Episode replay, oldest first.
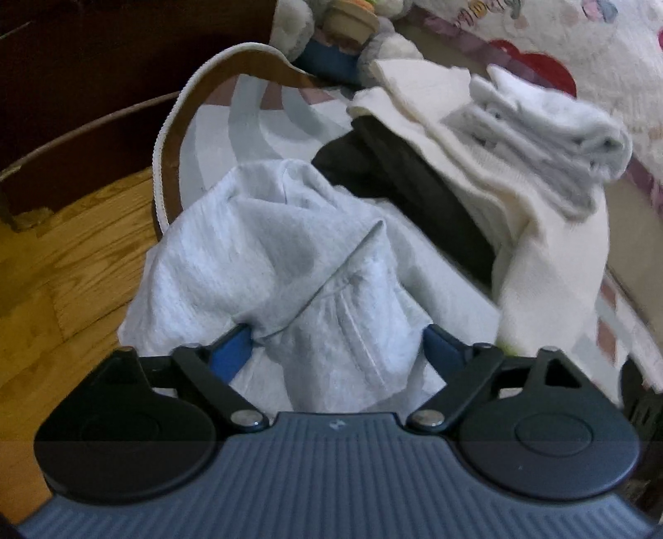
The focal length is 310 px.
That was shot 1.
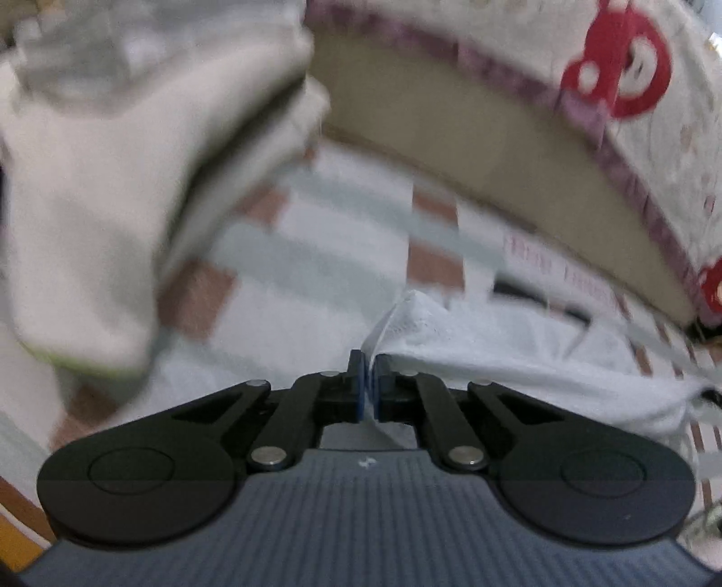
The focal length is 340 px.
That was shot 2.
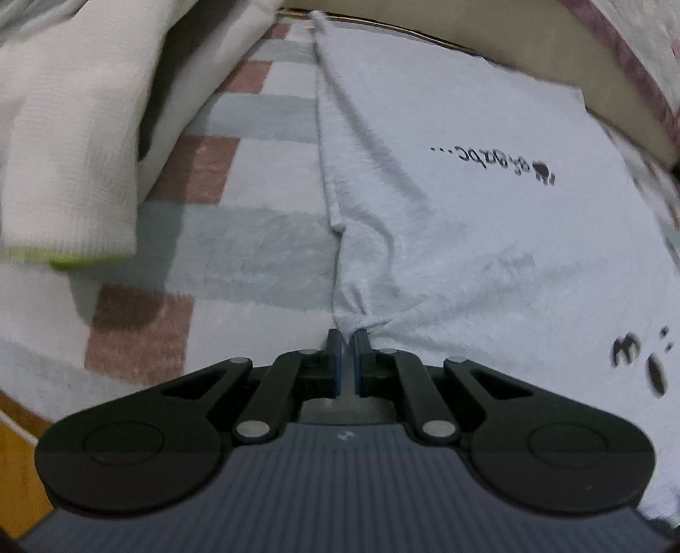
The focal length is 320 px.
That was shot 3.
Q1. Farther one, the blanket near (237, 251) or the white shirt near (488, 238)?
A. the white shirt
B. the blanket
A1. A

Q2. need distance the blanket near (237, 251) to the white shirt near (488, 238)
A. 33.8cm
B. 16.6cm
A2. B

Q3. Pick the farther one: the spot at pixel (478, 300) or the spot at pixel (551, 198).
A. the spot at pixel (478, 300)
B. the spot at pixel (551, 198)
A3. B

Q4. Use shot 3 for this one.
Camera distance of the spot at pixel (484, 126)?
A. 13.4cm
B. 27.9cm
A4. B

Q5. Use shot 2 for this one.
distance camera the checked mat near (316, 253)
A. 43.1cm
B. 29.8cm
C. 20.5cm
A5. B

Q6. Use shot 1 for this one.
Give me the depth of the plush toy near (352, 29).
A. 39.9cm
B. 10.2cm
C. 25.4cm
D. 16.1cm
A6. A

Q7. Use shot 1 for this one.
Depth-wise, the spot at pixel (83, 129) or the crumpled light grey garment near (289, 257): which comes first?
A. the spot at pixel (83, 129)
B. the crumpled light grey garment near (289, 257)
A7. B

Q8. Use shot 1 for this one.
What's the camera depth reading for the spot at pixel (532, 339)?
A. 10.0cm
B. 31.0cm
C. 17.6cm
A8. C

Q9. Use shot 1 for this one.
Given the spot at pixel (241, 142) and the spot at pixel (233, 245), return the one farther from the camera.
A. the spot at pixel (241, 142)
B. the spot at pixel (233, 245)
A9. A

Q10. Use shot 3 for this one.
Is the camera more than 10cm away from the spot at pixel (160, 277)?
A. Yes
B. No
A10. A

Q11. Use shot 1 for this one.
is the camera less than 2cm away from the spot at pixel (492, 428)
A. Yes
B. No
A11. B

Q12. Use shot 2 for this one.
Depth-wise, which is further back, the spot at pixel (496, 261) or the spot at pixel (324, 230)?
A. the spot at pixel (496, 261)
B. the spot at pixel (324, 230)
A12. A

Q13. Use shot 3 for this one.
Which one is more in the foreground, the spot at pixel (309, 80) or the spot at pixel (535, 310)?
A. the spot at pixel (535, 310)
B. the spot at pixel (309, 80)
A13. A

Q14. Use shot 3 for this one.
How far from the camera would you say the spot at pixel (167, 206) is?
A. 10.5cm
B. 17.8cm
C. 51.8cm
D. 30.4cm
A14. B

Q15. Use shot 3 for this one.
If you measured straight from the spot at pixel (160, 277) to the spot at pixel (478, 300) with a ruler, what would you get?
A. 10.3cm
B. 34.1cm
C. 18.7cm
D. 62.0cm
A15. C

